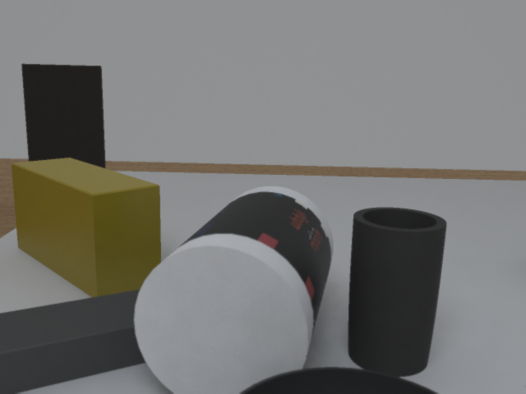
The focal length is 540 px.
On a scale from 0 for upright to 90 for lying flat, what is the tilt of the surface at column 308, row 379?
roughly 5 degrees
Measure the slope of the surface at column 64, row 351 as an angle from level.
roughly 90 degrees
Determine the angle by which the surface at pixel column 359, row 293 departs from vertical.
roughly 1 degree
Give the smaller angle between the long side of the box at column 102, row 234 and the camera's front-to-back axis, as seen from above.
roughly 44 degrees
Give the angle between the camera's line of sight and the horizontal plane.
roughly 13 degrees
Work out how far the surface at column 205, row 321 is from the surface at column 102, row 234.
roughly 5 inches
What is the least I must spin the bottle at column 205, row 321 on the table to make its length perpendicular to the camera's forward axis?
roughly 78 degrees
